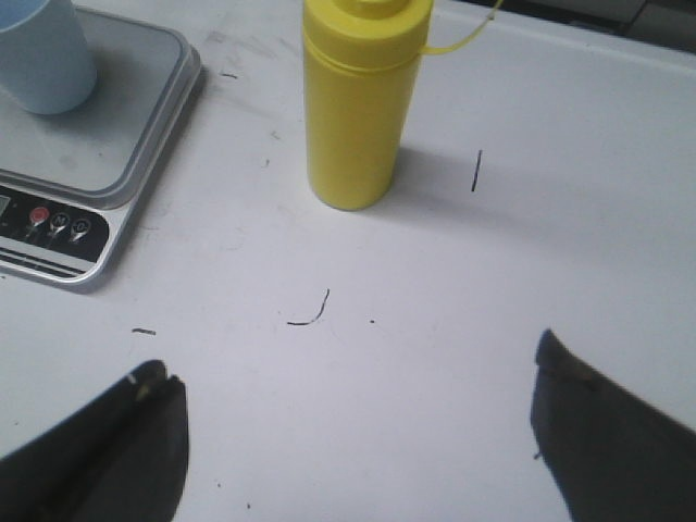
Question: Seen from the camera, does reaching the cup from its right put the hand between the bottle at (x=363, y=44) and the cup?
A. no
B. yes
Answer: B

Question: If a sheet were pulled sideways across the picture so it covered the bottle at (x=363, y=44) before the cup, which side would it come from, right or left?
A. left
B. right
Answer: B

